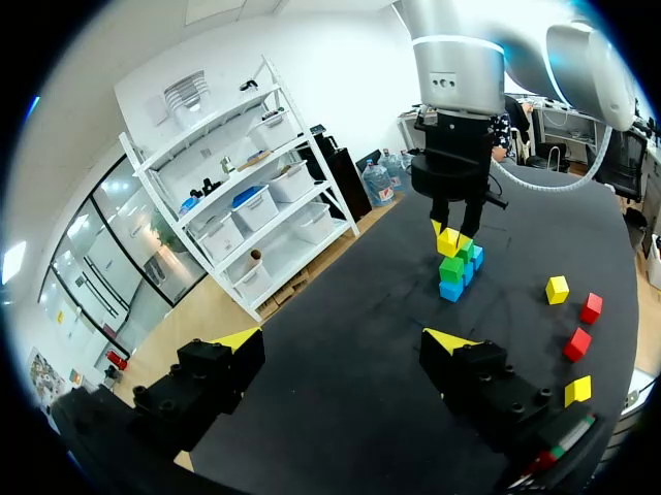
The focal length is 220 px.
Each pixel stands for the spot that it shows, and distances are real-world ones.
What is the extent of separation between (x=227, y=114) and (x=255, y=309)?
1.501 m

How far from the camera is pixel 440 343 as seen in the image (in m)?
0.087

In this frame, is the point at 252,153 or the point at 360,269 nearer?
the point at 360,269

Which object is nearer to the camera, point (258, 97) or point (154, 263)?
point (258, 97)

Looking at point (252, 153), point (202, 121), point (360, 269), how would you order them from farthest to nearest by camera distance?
point (252, 153) > point (202, 121) > point (360, 269)

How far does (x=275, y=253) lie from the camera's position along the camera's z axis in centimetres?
190.0

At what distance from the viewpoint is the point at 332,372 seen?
11.87 inches

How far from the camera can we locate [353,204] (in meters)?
2.008

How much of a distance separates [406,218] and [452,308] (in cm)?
29.7

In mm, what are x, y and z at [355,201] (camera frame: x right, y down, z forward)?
(143, -478, 2012)

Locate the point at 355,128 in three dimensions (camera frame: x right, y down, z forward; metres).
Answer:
(0.167, -1.362, 2.111)

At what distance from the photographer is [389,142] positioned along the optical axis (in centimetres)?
239.1

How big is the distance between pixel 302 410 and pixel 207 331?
6.412ft

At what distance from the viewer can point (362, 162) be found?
221.4 centimetres

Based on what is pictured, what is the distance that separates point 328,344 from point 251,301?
4.456ft

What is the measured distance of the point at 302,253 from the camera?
1.738 metres

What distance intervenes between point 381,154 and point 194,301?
9.628 feet

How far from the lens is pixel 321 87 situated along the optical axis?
1.763 meters

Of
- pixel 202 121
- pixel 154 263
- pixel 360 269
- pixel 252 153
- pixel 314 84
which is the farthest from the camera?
pixel 154 263

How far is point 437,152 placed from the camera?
20.1 centimetres

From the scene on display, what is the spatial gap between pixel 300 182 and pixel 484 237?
1.371 metres

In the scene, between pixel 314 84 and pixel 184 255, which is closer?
pixel 314 84

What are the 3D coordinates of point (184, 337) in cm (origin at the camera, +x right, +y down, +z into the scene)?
(-168.9, 92.6, 177.1)
